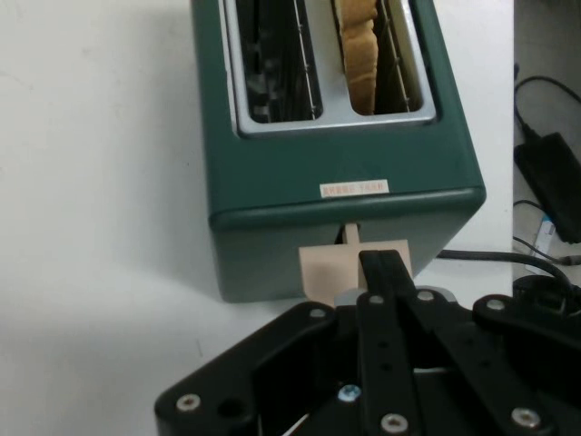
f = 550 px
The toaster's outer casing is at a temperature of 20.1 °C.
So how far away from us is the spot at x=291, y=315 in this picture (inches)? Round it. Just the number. 6
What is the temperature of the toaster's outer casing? 20.1 °C
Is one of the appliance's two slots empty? Yes, the left slot is empty.
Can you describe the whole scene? A dark green two-slot toaster sits on a white table, with bread in its right slot and the left slot empty. A black gripper reaches in from the bottom of the view toward the beige lever on the toaster's end. Black cables and a dark box-like object are visible beyond the table's right edge.
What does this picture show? A black robot gripper is at the beige lever of a green toaster that has a slice of bread in one slot.
